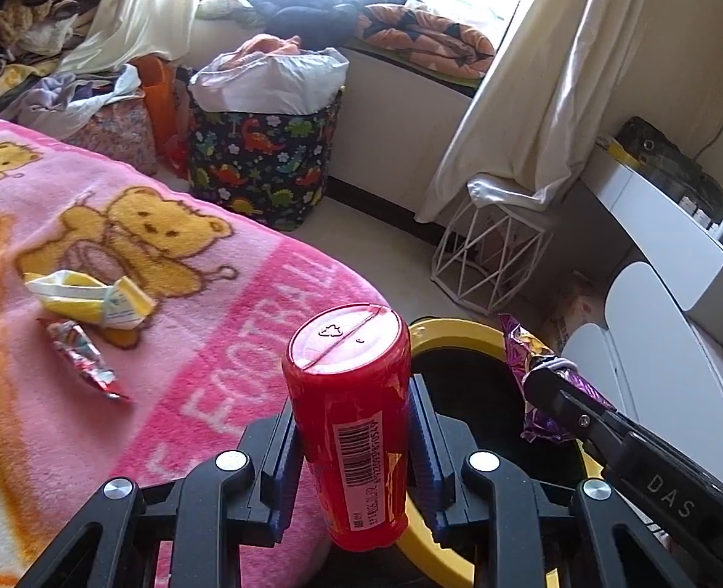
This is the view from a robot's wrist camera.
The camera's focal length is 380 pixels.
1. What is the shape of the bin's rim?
The rim of the bin is round.
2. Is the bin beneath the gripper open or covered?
Open
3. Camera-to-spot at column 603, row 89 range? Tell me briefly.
Looks like 928 mm.
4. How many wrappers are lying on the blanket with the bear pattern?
Two wrappers
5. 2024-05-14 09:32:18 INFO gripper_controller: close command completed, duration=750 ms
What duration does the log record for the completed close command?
750 ms
